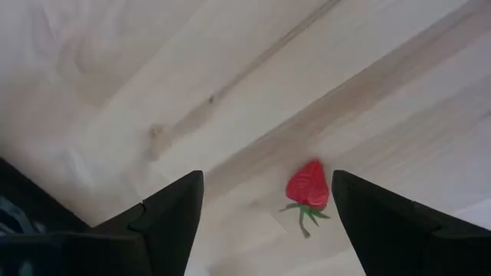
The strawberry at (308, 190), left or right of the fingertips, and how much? Right by 35mm
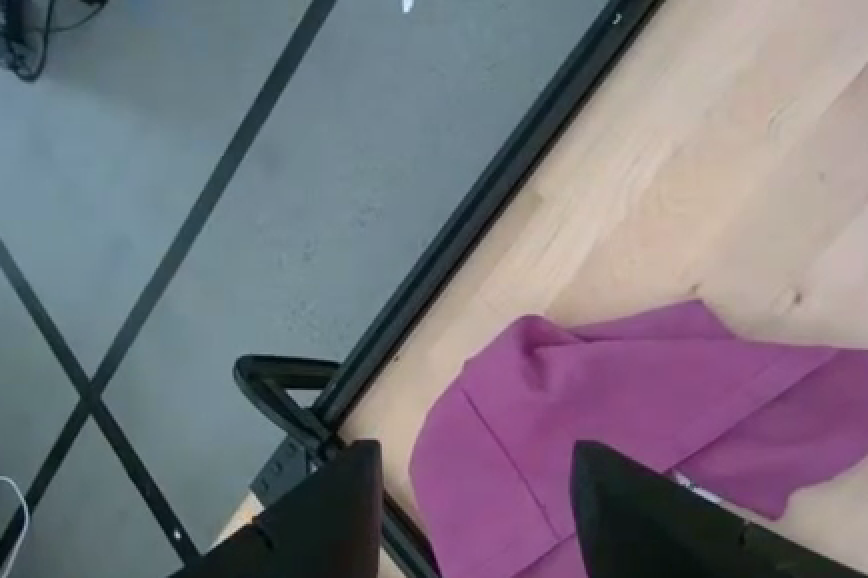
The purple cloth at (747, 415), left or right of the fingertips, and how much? Right by 152mm
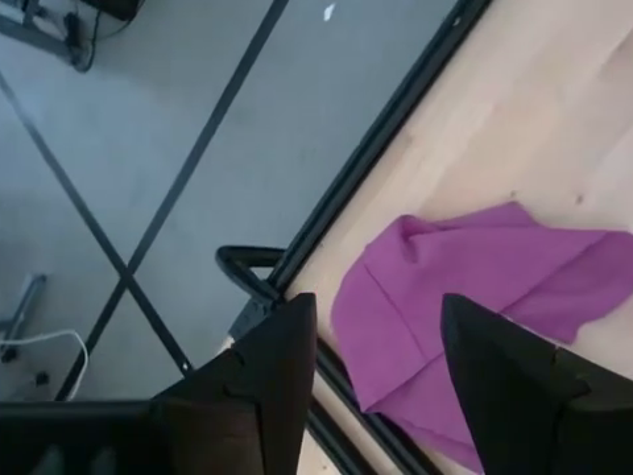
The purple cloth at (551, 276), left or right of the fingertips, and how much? Right by 151mm
